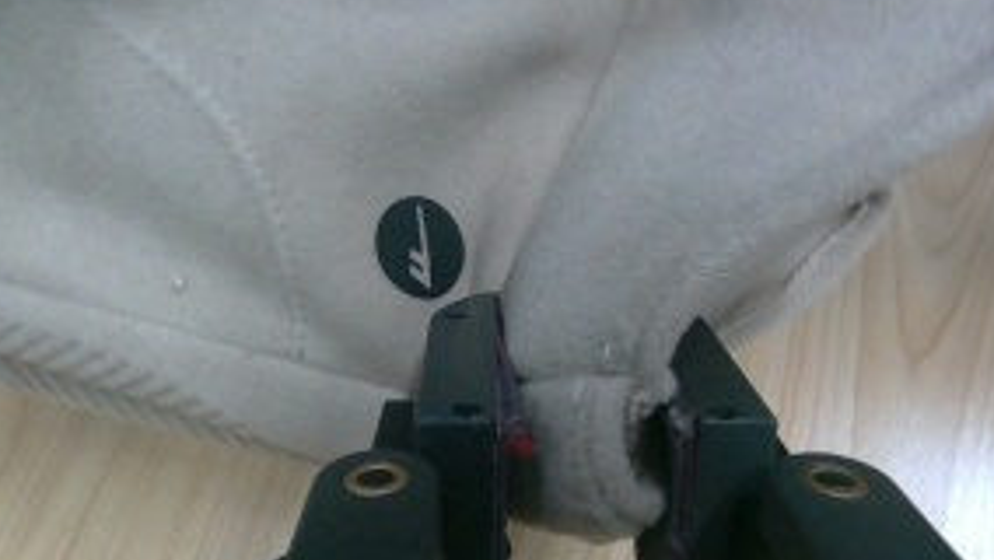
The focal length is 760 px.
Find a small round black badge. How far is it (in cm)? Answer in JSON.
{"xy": [421, 243], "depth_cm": 11.3}
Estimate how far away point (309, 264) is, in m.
0.11
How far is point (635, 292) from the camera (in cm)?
9.4
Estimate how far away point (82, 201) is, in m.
0.11
